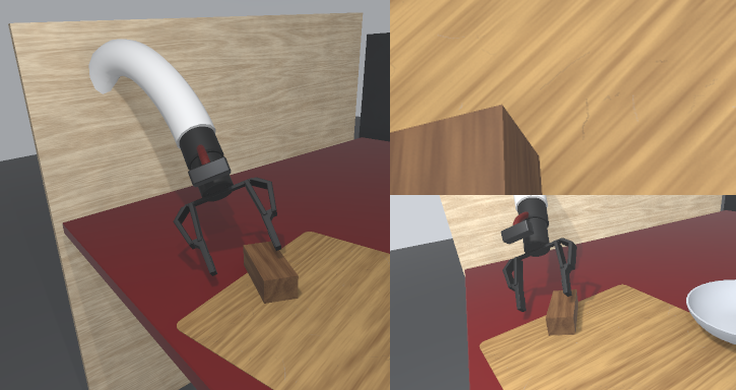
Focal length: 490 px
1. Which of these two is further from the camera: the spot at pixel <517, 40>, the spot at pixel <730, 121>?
the spot at pixel <517, 40>
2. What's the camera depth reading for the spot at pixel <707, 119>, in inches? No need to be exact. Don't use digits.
seven inches
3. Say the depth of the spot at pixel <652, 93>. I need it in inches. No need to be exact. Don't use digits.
seven inches
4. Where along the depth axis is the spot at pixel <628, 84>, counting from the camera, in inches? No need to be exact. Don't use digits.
eight inches
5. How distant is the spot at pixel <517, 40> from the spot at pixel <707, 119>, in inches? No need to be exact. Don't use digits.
four inches
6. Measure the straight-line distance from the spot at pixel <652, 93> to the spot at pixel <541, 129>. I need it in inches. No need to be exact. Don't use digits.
two inches
